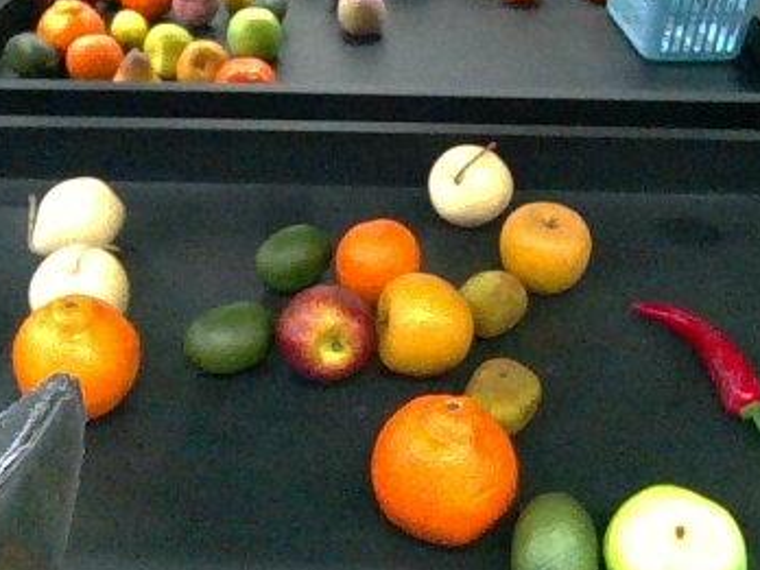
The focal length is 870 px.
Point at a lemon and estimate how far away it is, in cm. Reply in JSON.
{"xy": [424, 324], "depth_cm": 70.3}
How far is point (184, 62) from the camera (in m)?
1.194
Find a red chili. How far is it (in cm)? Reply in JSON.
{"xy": [706, 352], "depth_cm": 73.6}
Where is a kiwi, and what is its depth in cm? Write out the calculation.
Pixel: (505, 392)
Edges: (479, 365), (534, 415)
Span in pixels = sqrt((534 - 479)^2 + (415 - 365)^2) = 74 px
Real span ≈ 5.6 cm
Distance from the camera = focal length * real span / span in pixels = 870 * 5.6 / 74 = 65.8 cm
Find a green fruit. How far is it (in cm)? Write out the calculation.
Pixel: (553, 553)
Edges: (509, 559), (599, 559)
Span in pixels = 599 - 509 = 90 px
Real span ≈ 5.6 cm
Distance from the camera = focal length * real span / span in pixels = 870 * 5.6 / 90 = 54.1 cm
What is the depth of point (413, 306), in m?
0.710
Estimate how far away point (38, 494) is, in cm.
8.8
